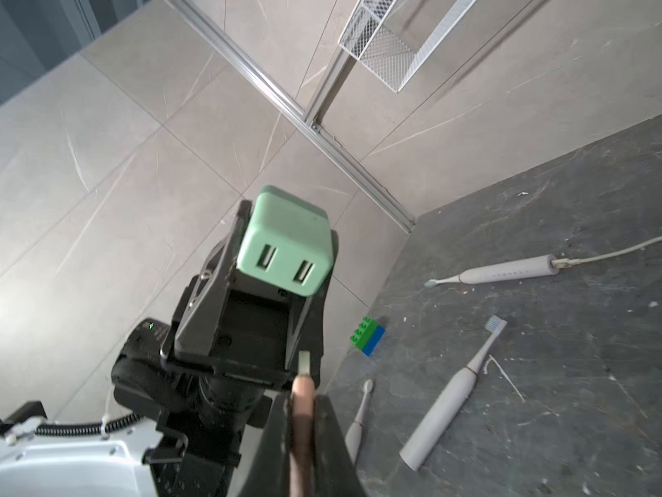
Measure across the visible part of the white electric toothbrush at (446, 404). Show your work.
Actual size: about 20.7 cm
Opposite edges: (407, 464), (503, 320)
Apparent size = sqrt((503 - 407)^2 + (464 - 320)^2) = 173 px
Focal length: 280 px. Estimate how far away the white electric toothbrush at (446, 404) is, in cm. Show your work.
Distance from the camera = focal length * actual size / apparent size = 280 * 20.7 / 173 = 33.5 cm
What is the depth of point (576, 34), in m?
0.385
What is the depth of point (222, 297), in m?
0.143
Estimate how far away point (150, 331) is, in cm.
24.5
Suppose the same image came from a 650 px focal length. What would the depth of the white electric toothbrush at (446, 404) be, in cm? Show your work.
Distance from the camera = focal length * actual size / apparent size = 650 * 20.7 / 173 = 77.8 cm
